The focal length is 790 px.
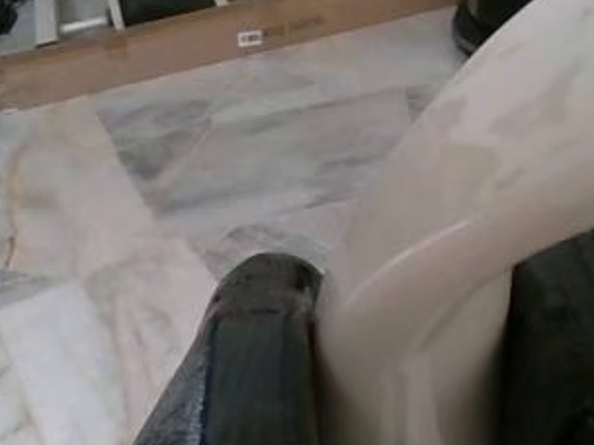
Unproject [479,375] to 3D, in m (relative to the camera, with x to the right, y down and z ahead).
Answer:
(0.017, 0.015, 0.073)

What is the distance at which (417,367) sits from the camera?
70mm

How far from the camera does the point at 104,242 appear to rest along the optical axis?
1239 millimetres

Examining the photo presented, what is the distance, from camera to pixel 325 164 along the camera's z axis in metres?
1.316

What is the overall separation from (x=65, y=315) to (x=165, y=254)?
0.171m

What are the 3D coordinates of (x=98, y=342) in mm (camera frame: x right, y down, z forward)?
(-270, 164, 1074)

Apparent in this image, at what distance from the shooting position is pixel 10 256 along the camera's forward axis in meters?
1.241

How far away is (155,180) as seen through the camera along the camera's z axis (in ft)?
4.428

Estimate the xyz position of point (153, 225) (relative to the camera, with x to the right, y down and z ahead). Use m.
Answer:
(-0.225, 0.006, 1.253)

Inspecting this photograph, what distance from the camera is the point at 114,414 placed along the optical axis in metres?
0.972

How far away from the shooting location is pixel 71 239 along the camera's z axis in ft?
4.117

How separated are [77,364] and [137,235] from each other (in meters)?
0.261

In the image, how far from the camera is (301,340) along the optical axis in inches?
2.96

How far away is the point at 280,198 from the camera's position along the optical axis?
4.157 ft

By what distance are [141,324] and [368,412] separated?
104.5cm
